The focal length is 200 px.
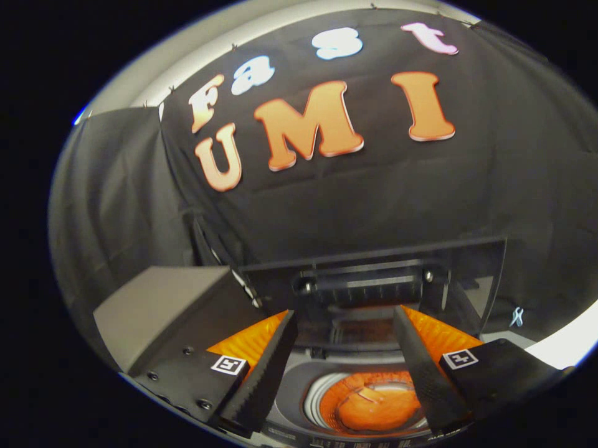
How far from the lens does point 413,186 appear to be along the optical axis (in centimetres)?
61.4

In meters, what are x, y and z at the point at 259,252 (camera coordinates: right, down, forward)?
(-0.219, 0.176, 1.067)

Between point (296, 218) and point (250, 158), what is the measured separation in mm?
361

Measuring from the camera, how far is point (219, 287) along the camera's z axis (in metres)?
0.280

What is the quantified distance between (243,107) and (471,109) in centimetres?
94.0

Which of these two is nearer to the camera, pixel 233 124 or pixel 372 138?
pixel 372 138

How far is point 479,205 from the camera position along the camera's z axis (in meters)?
0.523

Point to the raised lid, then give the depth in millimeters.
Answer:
(368, 280), 236 millimeters

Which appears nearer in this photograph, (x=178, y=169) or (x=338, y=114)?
(x=338, y=114)

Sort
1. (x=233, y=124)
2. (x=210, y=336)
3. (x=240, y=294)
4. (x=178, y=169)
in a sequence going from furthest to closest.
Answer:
1. (x=178, y=169)
2. (x=233, y=124)
3. (x=240, y=294)
4. (x=210, y=336)

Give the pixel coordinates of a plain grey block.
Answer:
(157, 305)

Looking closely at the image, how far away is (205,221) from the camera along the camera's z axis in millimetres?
1094

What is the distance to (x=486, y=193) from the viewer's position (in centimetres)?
49.4

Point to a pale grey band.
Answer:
(187,56)

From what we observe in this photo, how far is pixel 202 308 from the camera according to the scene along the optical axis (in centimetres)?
23.5

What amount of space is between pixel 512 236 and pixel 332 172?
2.783 feet

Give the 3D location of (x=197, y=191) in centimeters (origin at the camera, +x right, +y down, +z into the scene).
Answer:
(-59.2, -21.0, 103.1)

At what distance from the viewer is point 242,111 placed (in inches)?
29.05

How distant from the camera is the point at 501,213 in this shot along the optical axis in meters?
0.481

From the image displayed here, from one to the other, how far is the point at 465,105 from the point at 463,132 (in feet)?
0.462

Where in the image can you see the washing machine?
[294,398]
